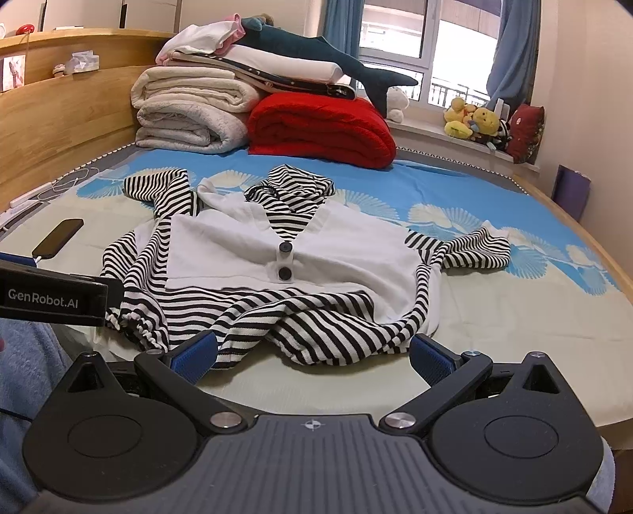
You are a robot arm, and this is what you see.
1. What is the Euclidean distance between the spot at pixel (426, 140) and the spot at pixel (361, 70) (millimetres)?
581
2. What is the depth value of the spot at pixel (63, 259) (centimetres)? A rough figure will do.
44
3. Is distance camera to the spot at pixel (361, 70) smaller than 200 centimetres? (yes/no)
yes
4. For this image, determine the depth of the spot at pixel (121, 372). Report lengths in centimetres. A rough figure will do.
8
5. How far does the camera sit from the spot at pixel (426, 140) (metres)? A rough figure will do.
1.44
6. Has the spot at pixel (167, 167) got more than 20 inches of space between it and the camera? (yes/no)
yes
